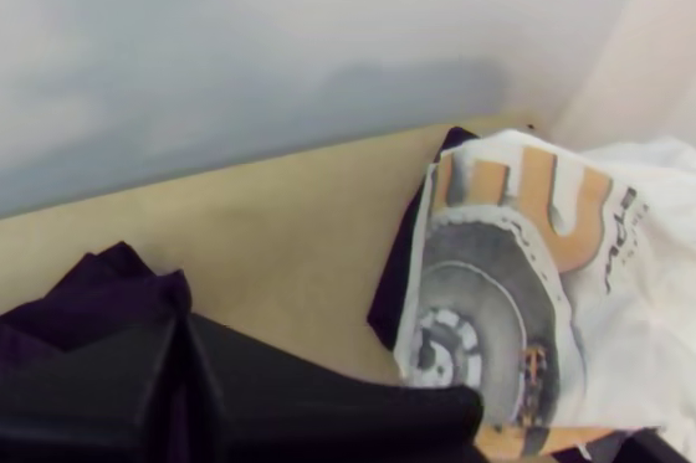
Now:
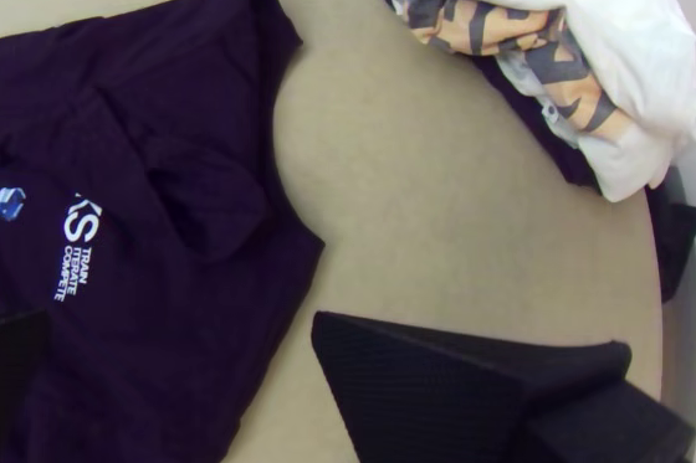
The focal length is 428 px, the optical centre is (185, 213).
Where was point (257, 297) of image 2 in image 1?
out of view
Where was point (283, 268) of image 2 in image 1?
out of view
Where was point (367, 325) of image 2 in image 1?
on the gripper
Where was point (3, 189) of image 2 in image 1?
out of view
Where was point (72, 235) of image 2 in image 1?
out of view
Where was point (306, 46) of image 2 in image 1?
out of view
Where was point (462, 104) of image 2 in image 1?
out of view
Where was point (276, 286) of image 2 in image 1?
out of view
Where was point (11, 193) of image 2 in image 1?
out of view
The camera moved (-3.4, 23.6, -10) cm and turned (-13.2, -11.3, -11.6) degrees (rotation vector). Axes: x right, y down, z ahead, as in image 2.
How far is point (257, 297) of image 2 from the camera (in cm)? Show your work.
Match in image 1: out of view, so can't triangulate
Depth by eye ≈ 25.2 cm
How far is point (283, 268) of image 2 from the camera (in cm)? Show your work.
Match in image 1: out of view, so can't triangulate
Depth by eye ≈ 25.3 cm
